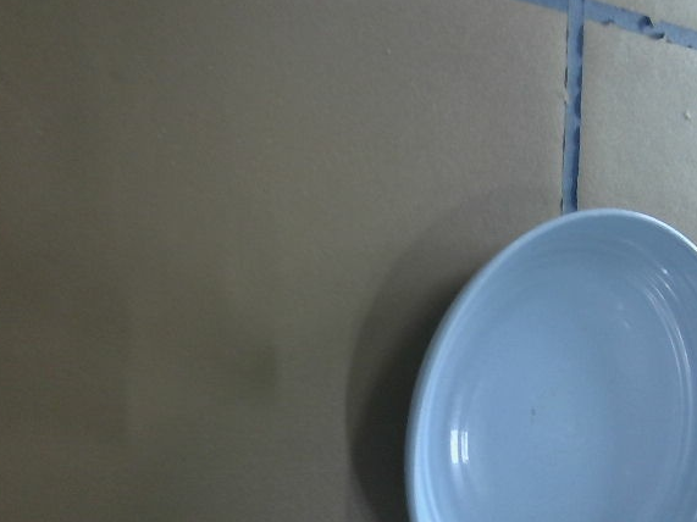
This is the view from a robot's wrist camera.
Work out which of point x=105, y=39 and point x=421, y=172 is closer to the camera. Use a full sentence. -> Weighing point x=105, y=39 against point x=421, y=172 for camera distance, the nearer is point x=105, y=39.
What's the depth of point x=48, y=59 in this frame? Use a full sentence. -> The distance between the lens and point x=48, y=59 is 20 centimeters.
How far do you reckon point x=458, y=215 is from point x=48, y=59? Use a full sentence. -> A straight line from point x=458, y=215 to point x=48, y=59 would be 18 centimeters long.
